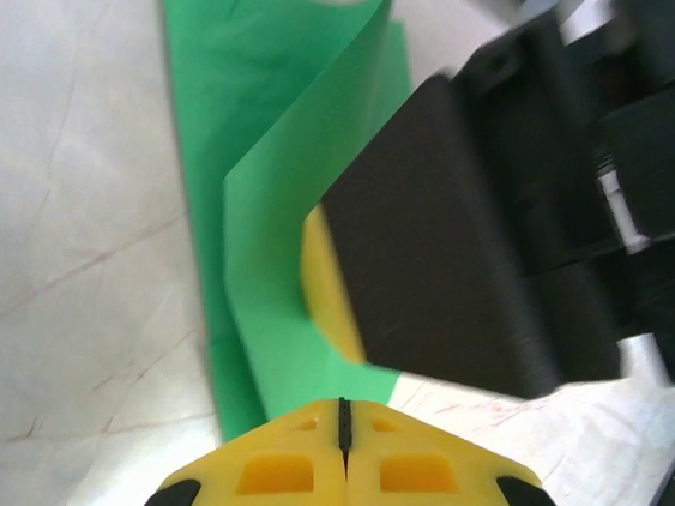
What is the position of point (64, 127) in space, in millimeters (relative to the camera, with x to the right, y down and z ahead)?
(-61, -28, 104)

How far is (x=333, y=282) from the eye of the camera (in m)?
0.101

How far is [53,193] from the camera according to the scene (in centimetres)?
10.2

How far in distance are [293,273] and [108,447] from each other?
0.205 ft

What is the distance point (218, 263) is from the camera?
0.409ft

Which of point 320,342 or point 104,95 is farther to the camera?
point 320,342

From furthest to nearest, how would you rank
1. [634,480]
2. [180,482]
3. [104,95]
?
1. [634,480]
2. [104,95]
3. [180,482]

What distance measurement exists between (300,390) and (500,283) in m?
0.080

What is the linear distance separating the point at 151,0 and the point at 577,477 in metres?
0.284

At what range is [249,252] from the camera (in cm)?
12.9

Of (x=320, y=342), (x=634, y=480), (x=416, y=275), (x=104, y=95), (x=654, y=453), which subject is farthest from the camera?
(x=654, y=453)

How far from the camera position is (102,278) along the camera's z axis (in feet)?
0.354

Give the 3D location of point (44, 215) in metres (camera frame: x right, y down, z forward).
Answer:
(-0.063, -0.008, 0.101)

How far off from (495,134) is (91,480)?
11.3 cm

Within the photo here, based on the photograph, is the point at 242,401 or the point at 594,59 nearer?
the point at 594,59

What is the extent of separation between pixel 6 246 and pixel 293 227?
0.225 feet

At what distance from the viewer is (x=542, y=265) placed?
8.1cm

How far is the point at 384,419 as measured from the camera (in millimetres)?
81

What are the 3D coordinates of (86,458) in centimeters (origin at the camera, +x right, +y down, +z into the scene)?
(-5.6, 4.6, 10.4)

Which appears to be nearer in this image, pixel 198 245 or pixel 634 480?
pixel 198 245

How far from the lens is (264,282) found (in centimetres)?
13.1

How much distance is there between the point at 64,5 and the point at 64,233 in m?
0.051

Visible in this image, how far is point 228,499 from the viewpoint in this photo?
6.0 cm
